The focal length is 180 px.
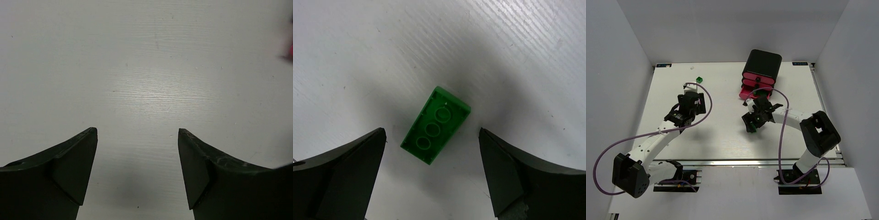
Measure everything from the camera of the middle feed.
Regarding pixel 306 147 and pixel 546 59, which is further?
pixel 306 147

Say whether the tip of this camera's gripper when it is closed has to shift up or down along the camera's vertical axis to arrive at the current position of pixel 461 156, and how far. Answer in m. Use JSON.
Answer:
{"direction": "down", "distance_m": 0.023}

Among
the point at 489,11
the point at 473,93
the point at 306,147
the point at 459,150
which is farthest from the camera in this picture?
the point at 306,147

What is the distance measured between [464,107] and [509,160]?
0.179ft

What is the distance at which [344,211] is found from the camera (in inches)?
3.49

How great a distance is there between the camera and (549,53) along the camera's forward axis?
0.116 metres

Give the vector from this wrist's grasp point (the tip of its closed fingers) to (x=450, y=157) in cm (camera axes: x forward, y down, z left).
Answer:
(1.6, 2.4, -1.6)

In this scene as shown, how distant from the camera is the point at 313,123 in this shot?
0.187m

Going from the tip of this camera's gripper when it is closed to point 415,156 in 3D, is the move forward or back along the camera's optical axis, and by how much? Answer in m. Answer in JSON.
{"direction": "forward", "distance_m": 0.025}

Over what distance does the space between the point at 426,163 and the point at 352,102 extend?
0.088m

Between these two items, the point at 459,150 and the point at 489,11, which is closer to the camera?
the point at 489,11

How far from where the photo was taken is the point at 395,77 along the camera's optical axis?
0.146 metres

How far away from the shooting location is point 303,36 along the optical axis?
15.0cm

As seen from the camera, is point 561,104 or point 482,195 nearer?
point 561,104

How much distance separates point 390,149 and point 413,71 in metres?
0.083

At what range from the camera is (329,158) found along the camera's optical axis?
0.277ft

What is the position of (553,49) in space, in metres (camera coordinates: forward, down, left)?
(0.114, -0.041, -0.073)

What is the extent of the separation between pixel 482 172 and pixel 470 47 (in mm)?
109

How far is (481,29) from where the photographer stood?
0.119m

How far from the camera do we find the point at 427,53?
0.133 m

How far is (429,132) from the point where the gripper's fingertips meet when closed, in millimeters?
3

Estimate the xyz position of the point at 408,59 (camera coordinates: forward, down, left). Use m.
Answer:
(0.138, -0.041, 0.024)

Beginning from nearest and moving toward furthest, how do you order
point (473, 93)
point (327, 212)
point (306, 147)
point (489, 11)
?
point (327, 212) → point (489, 11) → point (473, 93) → point (306, 147)

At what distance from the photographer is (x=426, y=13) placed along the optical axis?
0.122m

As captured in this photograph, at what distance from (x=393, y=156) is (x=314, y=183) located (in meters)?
0.114

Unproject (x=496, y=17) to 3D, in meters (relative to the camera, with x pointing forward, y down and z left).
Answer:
(0.114, -0.061, -0.037)

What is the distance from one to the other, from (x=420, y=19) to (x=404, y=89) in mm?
54
